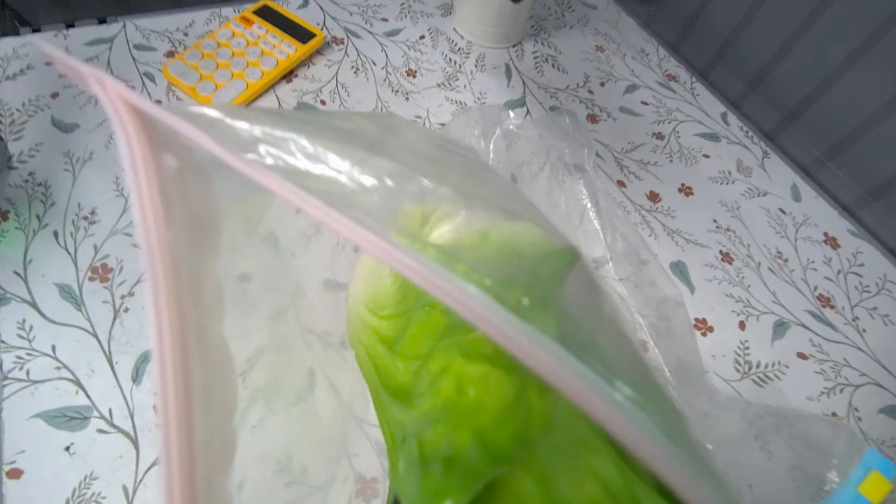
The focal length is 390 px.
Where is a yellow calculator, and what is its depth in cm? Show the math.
Pixel: (232, 65)
Edges: (189, 95), (301, 19)
Apparent span = √((301 - 189)² + (95 - 19)²) = 135 px
Actual span ≈ 13.7 cm
Depth = focal length · actual span / apparent span = 390 · 13.7 / 135 = 39.6 cm
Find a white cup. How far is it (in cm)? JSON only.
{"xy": [490, 21], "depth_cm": 43.7}
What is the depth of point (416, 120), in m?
0.393
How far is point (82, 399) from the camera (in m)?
0.241
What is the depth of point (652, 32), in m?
0.555
